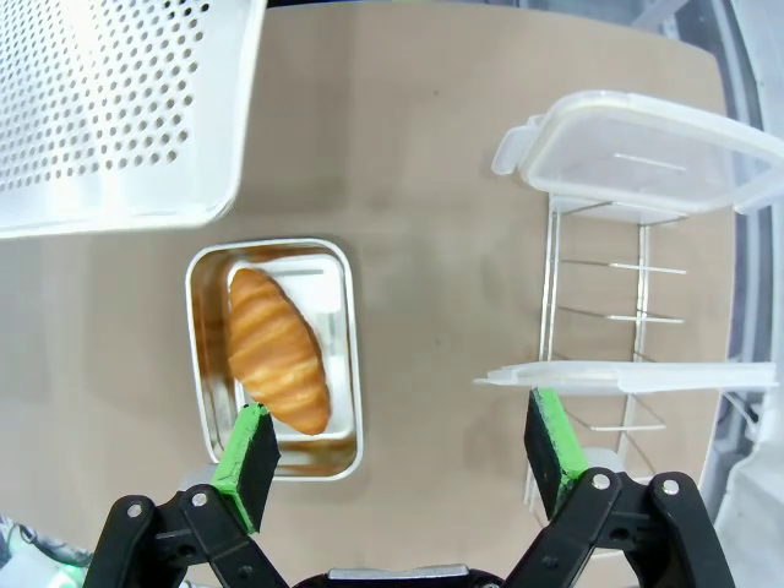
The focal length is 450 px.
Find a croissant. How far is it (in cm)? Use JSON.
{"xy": [273, 348], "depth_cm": 32.7}
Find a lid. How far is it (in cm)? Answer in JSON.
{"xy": [619, 147], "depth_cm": 24.3}
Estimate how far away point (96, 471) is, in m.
0.392
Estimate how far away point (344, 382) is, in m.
0.371
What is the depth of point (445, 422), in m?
0.375
